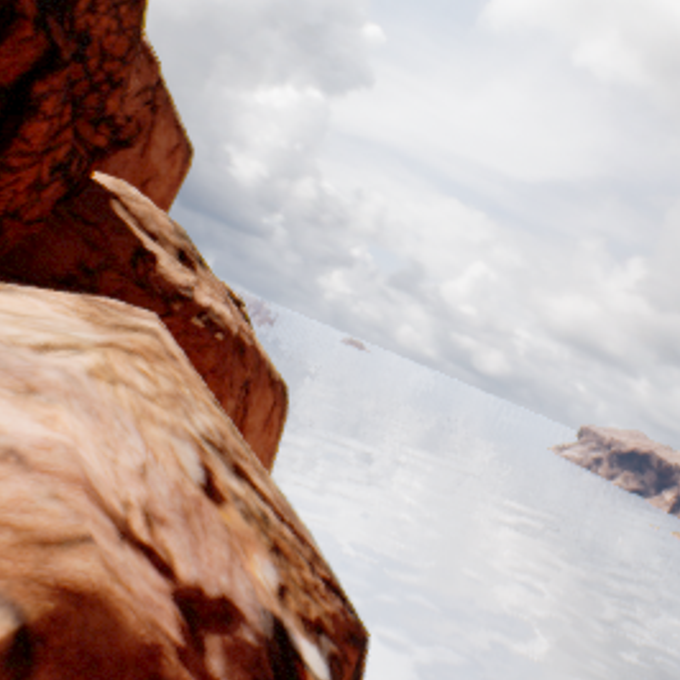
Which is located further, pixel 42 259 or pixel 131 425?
pixel 42 259

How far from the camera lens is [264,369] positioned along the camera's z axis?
29320 mm

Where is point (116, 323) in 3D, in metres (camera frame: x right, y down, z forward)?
(-2.41, -0.31, 9.80)

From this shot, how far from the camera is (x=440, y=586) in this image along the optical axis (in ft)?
223

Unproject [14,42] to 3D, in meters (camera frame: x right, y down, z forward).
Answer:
(-5.21, -4.97, 13.63)

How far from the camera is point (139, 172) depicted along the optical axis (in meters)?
37.7

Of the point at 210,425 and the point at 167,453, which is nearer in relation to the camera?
the point at 167,453

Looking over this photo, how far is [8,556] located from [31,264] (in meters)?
13.4

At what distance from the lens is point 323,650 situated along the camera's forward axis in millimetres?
7747

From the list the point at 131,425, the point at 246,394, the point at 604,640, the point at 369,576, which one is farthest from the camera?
the point at 604,640

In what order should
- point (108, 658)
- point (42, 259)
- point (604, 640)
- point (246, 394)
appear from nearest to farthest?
point (108, 658) < point (42, 259) < point (246, 394) < point (604, 640)

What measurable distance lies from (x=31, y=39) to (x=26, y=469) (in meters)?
10.3

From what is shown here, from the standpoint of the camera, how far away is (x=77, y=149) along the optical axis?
1764 cm

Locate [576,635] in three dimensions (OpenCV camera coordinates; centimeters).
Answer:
(1976, 2315, 6950)

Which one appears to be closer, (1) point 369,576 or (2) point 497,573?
(1) point 369,576

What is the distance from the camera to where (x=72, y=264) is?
18420mm

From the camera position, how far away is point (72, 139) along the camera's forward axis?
1665cm

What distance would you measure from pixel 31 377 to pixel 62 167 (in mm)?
11171

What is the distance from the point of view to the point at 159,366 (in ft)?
30.4

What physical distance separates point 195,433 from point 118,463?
182 centimetres

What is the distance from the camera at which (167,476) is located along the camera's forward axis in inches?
297

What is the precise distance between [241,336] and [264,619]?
57.5ft

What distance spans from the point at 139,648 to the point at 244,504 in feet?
10.5
